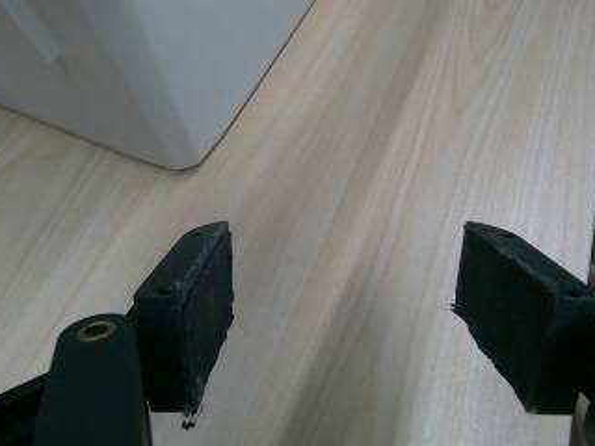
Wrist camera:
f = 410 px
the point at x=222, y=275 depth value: 91 millimeters
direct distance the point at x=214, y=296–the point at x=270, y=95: 145 millimeters
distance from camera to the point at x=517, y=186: 180 millimeters
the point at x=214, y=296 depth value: 85 millimeters
